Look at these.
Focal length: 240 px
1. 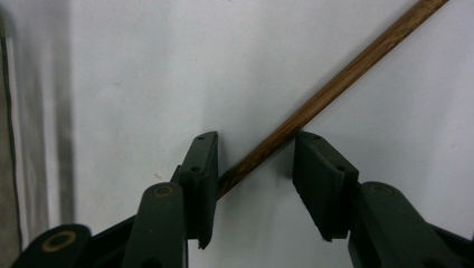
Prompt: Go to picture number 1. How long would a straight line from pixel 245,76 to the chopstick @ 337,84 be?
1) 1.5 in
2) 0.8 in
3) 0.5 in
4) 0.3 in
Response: 1

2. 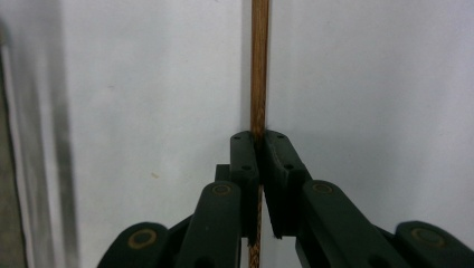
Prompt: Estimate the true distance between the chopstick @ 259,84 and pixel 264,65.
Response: 0.3 in

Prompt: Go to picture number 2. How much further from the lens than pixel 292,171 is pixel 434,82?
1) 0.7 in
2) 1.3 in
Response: 2

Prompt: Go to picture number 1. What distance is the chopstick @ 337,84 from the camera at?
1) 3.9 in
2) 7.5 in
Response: 1

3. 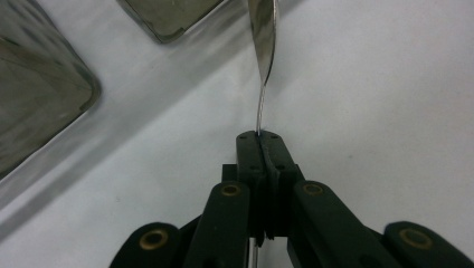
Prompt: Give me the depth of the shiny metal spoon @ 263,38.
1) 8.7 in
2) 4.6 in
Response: 2

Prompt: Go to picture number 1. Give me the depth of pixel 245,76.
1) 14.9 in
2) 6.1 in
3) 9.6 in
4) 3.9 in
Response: 4

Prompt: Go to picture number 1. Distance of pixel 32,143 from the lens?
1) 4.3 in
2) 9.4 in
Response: 1

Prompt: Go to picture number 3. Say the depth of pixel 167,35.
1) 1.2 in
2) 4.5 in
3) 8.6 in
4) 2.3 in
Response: 2

